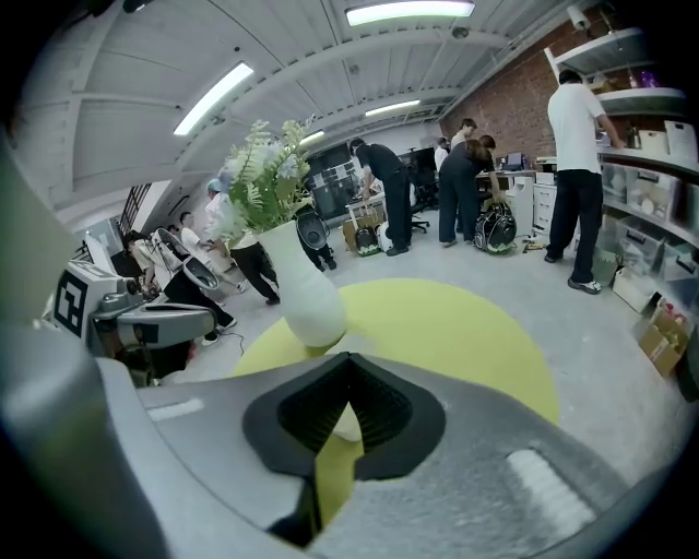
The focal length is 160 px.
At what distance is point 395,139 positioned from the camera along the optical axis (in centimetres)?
386.7

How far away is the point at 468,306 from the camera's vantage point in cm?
23.6

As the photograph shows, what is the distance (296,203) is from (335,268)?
2135mm

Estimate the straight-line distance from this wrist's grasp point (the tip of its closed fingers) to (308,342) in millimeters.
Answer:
159

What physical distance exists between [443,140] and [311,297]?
4105 millimetres

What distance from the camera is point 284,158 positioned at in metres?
0.145

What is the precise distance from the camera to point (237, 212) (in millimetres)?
153

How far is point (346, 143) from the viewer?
432.5 centimetres

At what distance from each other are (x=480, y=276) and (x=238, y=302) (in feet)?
10.238

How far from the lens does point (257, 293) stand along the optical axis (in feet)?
7.998

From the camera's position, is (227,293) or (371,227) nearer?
(371,227)

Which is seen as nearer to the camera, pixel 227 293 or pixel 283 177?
pixel 283 177

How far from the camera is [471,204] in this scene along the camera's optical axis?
4.908ft

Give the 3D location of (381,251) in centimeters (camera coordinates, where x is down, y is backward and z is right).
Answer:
(-34.4, -233.3, 45.3)

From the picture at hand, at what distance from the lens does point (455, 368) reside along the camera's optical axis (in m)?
0.160

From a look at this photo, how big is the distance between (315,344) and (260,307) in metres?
2.062

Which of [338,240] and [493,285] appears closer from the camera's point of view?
[493,285]

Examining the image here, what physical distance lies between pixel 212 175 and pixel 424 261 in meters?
5.130

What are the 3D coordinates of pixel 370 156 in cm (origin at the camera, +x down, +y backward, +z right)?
(-136.8, -165.7, 23.7)

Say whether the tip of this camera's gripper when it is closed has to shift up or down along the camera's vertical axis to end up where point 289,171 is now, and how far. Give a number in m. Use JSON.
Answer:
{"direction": "up", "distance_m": 0.169}

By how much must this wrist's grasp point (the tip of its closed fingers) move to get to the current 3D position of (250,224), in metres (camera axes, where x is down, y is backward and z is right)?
(-0.113, -0.065, -0.109)

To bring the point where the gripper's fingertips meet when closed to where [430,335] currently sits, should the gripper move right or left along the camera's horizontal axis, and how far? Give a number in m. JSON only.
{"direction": "right", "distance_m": 0.122}

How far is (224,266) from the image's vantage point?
396.3 cm

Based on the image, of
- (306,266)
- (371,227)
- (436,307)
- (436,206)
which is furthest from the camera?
(436,206)

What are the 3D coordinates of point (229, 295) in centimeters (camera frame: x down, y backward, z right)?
(38.7, -280.7, -234.5)

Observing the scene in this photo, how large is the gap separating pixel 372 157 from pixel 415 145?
3.624 meters

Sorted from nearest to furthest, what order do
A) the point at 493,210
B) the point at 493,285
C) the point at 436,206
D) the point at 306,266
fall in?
the point at 306,266
the point at 493,285
the point at 493,210
the point at 436,206
